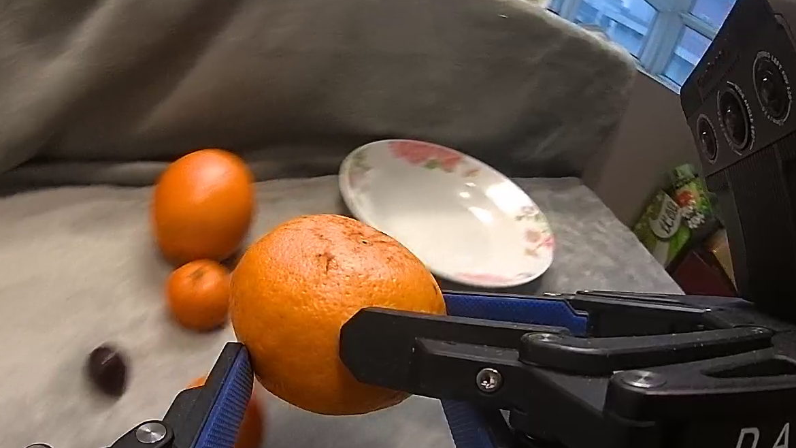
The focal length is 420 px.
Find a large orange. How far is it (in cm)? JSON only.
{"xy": [311, 273], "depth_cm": 11.0}
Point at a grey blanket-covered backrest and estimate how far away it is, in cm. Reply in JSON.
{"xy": [103, 27], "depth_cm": 20.0}
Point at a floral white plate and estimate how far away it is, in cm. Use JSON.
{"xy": [462, 218], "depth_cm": 34.8}
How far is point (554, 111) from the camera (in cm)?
41.2
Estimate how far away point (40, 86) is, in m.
0.201
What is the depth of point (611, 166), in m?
0.561
